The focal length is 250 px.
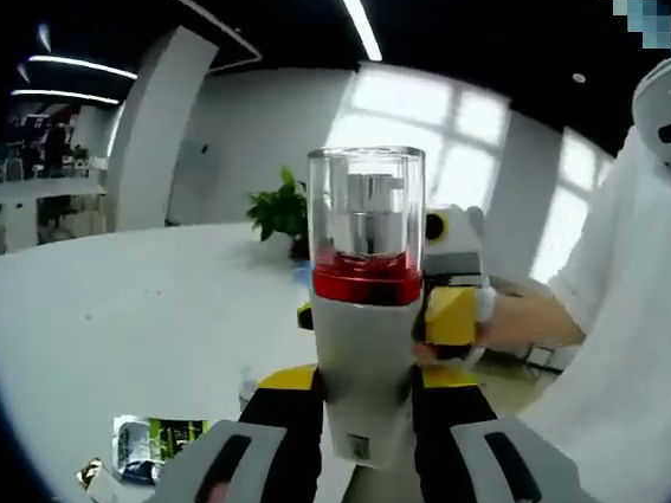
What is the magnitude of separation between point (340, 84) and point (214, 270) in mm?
2337

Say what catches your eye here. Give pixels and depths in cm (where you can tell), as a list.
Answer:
- small white bottle [249,384]: 25.8 cm
- white shirt [643,358]
- white table [110,298]
- green-and-silver packet [152,446]

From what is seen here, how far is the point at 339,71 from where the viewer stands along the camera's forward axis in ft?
7.187

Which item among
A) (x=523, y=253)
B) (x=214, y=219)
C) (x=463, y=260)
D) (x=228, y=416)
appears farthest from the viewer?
(x=214, y=219)

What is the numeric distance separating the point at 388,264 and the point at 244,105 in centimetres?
323.9

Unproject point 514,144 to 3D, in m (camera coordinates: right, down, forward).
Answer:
(1.651, -1.032, 1.762)

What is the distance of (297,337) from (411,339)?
533 mm

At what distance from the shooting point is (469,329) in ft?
0.301

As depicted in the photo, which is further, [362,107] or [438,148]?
[362,107]

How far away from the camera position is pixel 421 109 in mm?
2014

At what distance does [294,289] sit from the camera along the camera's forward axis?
2.748ft

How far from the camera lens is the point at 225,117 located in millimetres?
2614

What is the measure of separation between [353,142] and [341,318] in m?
2.427

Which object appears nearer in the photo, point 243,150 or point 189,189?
point 243,150

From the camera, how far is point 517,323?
22.1 cm

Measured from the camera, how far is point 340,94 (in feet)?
7.289

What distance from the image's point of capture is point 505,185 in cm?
185.6

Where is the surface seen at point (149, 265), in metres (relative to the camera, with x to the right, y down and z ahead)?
(-0.617, 0.041, 0.658)
